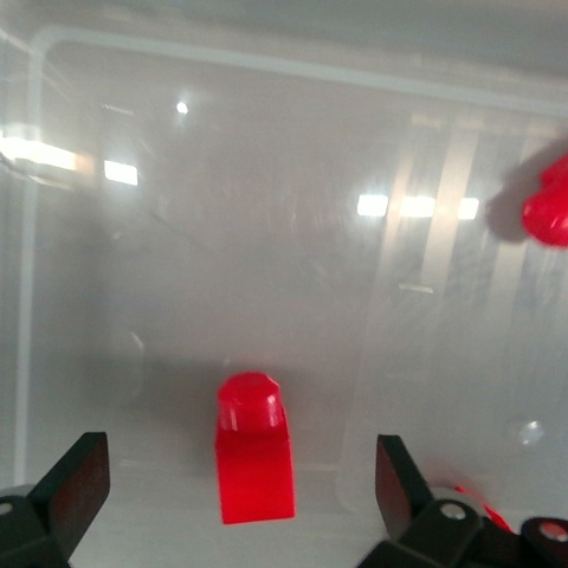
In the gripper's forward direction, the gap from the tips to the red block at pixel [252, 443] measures 2cm.
